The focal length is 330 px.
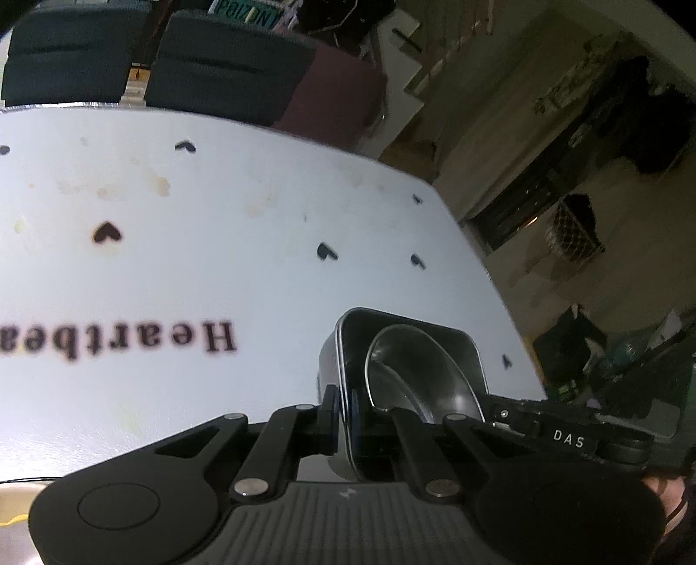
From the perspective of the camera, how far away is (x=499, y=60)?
5.830ft

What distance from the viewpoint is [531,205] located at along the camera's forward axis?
83.67 inches

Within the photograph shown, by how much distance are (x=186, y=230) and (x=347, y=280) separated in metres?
0.178

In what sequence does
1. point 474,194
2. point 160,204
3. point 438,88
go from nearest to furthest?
point 160,204
point 438,88
point 474,194

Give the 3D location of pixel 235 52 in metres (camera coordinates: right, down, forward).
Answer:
(-0.256, -0.613, 0.530)

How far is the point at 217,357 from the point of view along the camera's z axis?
233 mm

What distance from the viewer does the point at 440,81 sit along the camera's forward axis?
1.882 metres

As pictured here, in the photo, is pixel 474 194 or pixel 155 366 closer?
pixel 155 366

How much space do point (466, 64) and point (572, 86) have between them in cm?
90.8

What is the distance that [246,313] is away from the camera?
26.7 cm

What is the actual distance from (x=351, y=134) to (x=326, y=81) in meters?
0.490

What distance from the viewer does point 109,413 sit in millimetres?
165

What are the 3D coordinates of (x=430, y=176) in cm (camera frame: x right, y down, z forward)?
(77.0, -130.6, 272.1)

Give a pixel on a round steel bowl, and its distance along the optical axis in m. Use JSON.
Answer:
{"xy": [418, 378], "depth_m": 0.200}

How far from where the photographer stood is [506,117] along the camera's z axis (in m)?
2.071

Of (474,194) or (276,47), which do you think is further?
(474,194)

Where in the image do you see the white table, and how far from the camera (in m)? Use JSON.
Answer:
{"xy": [218, 270], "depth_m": 0.272}

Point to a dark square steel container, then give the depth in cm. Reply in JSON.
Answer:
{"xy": [356, 332], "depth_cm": 18.1}

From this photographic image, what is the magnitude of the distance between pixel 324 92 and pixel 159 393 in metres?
1.824

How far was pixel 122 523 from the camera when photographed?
4.0cm
